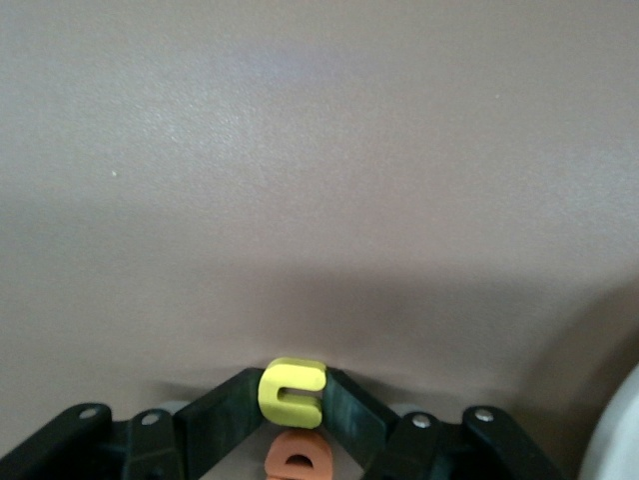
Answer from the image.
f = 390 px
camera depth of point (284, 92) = 5.5 inches
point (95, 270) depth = 5.8 inches
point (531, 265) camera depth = 5.6 inches
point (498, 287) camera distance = 5.6 inches
